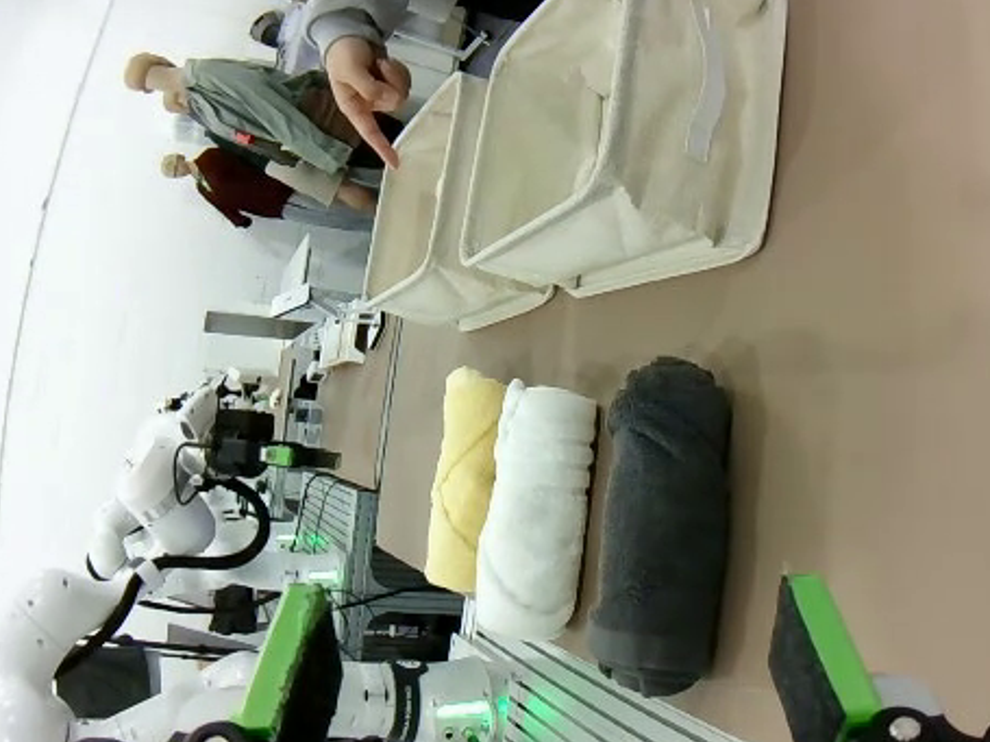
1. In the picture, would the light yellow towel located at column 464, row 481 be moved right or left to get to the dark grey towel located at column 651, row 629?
Right
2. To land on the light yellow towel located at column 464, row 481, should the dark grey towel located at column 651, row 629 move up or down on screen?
Up
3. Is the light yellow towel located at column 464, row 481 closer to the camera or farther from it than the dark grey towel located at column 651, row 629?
Farther
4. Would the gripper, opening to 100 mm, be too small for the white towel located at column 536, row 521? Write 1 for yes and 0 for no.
0
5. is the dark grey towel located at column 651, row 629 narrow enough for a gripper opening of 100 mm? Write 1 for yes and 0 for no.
1
